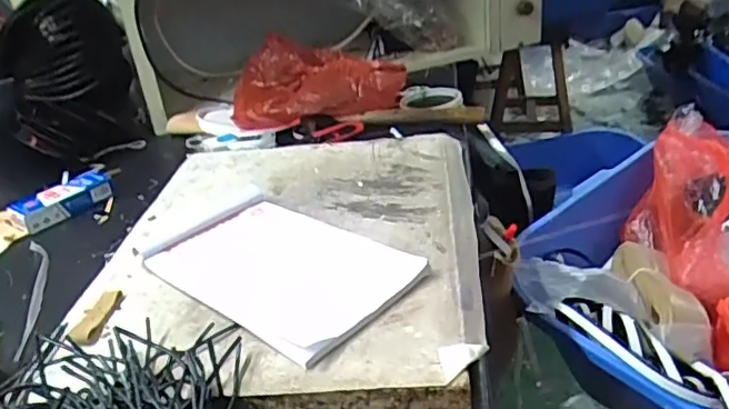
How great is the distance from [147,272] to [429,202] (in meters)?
0.250

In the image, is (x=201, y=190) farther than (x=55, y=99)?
No

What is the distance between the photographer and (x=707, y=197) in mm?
792

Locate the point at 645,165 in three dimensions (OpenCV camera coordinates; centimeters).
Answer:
(36.8, -5.2, 83.3)

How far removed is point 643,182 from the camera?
32.38 inches

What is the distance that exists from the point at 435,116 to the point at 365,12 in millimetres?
342

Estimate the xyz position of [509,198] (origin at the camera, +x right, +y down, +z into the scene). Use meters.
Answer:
(0.184, -0.008, 0.804)

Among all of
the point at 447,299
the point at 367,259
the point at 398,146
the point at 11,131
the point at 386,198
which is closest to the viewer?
the point at 447,299

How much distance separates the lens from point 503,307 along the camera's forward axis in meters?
0.662

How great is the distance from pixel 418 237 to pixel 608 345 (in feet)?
0.636

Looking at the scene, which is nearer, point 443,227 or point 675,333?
point 443,227

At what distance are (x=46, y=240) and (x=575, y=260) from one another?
582mm

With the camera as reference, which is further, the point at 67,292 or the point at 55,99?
the point at 55,99

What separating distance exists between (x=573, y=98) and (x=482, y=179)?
1.915m

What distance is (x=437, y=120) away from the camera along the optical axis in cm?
79.0

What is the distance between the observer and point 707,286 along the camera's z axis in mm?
679

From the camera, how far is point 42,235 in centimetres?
66.7

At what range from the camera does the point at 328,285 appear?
1.856ft

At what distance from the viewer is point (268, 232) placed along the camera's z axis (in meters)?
0.576

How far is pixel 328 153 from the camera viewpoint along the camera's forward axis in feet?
2.332

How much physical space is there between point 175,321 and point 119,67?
63.5 centimetres

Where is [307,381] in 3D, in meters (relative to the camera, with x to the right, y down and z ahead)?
(-0.035, 0.108, 0.388)

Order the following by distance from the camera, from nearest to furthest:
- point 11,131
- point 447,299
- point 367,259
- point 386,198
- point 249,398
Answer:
1. point 249,398
2. point 447,299
3. point 367,259
4. point 386,198
5. point 11,131
